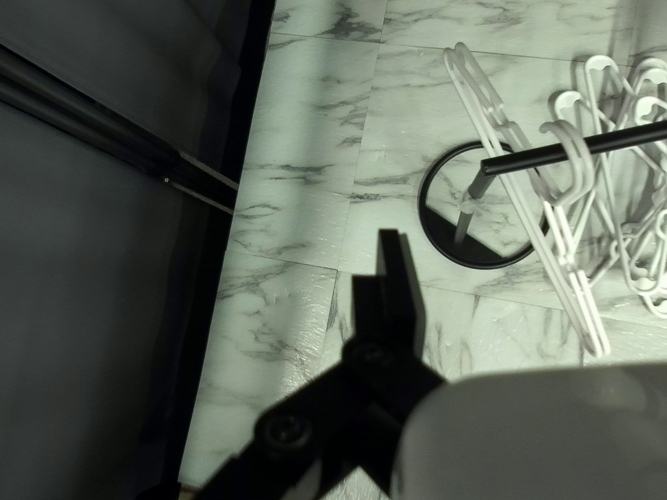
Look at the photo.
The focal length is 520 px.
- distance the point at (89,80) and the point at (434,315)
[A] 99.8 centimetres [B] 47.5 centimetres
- [B]
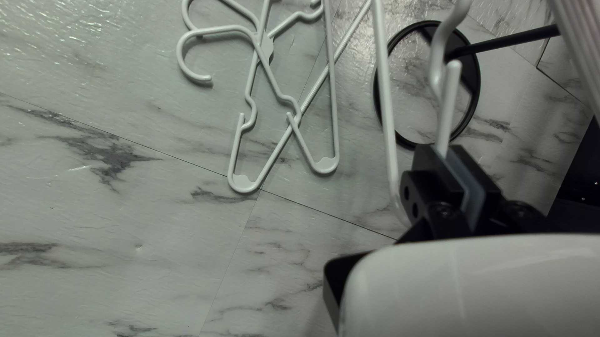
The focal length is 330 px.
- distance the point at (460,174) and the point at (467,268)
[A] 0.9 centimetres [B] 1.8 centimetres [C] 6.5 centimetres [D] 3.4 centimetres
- [C]
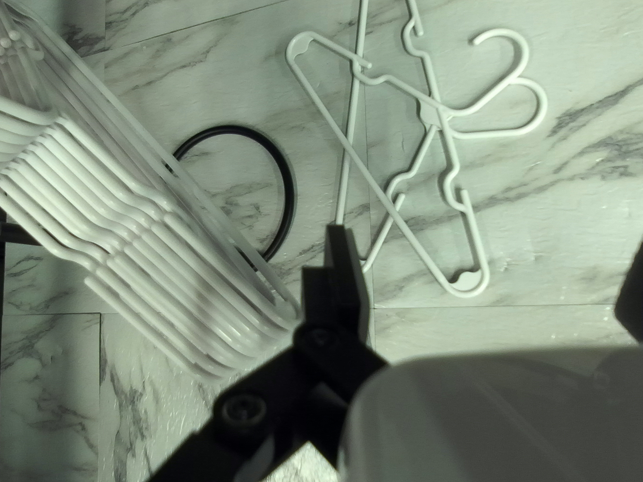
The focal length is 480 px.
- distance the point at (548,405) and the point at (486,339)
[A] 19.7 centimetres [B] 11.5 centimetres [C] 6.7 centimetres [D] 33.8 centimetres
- [D]
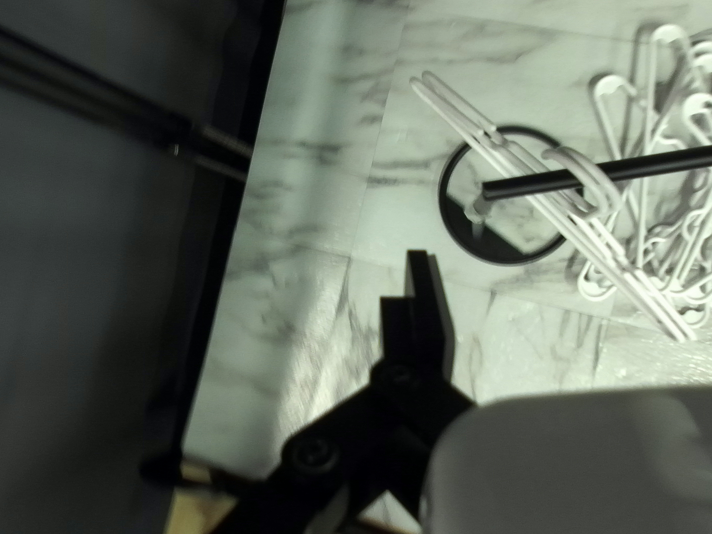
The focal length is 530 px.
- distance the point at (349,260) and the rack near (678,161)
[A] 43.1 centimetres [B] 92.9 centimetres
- [A]
